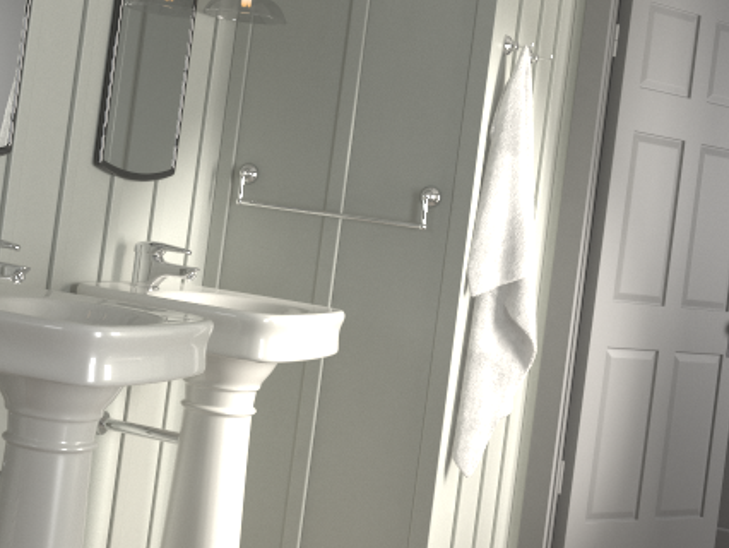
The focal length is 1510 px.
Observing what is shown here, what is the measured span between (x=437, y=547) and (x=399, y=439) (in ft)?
1.11

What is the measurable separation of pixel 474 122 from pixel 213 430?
43.7 inches

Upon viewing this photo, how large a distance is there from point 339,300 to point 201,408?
0.68m

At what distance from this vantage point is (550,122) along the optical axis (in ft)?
15.9

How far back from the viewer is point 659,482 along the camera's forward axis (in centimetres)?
541

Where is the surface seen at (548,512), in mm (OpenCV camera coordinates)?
(596, 777, 5087)

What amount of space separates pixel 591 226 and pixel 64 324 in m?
2.74

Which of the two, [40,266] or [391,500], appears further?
[391,500]

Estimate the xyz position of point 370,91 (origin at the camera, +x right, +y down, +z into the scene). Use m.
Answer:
(0.02, -0.51, 4.20)

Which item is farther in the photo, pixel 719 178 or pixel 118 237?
pixel 719 178

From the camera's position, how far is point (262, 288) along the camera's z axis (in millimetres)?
4310

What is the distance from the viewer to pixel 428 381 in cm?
415

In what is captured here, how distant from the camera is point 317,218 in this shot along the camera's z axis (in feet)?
14.0

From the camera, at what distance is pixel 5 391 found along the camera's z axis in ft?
9.61

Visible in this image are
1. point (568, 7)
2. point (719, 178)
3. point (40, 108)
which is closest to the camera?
point (40, 108)

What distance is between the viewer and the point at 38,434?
2928mm

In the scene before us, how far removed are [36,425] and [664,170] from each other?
2.91 meters

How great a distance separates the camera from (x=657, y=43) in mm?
5137

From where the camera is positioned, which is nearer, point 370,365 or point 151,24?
point 151,24

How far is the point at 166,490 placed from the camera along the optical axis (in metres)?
4.33

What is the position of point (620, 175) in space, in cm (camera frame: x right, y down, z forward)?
(85, -33, 508)

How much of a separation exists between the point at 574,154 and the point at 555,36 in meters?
0.43

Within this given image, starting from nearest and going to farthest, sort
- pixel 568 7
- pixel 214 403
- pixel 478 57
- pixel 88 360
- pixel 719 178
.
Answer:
pixel 88 360, pixel 214 403, pixel 478 57, pixel 568 7, pixel 719 178
